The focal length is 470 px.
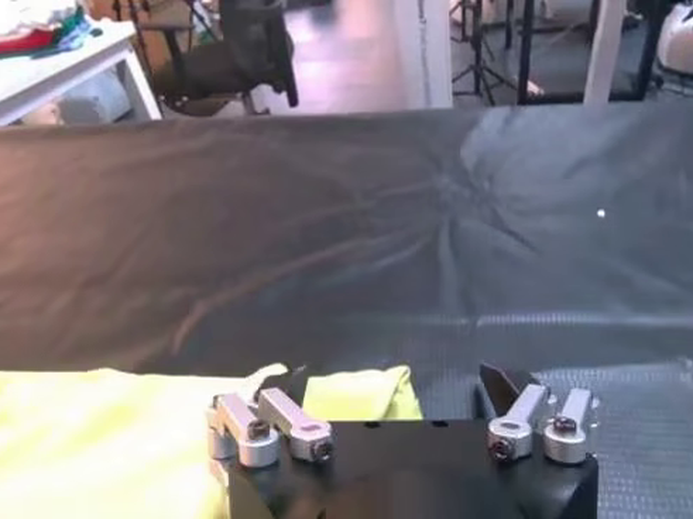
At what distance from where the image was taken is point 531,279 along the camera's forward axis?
0.282 m

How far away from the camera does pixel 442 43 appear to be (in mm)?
1021

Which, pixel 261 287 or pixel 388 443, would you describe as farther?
pixel 261 287

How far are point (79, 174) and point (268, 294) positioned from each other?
0.314m

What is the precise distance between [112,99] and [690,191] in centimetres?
296.7

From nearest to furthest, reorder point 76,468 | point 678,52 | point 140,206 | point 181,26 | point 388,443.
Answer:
point 388,443
point 76,468
point 140,206
point 181,26
point 678,52

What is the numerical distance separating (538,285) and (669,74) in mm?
2582

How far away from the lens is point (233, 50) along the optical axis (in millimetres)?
1747

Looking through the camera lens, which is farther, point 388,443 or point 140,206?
point 140,206

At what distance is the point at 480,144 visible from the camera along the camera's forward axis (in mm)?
415

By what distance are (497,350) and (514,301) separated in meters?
0.039

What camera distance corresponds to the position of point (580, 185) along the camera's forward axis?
0.346 m

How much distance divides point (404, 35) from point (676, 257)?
0.891 meters

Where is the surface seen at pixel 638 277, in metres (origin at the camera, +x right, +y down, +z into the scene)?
(0.176, 0.011, 0.268)

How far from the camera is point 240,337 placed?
288mm

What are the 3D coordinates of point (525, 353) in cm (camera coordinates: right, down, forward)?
(9.6, 5.0, 24.3)

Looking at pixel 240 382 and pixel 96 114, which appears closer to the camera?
pixel 240 382

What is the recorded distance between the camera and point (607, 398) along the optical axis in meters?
0.215

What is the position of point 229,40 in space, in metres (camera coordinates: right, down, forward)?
(-0.424, -0.798, 1.726)

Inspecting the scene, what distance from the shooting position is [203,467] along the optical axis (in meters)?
0.213

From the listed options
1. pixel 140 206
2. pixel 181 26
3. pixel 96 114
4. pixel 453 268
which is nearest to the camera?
pixel 453 268

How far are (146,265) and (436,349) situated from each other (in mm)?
230

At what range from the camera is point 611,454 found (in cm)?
19.4
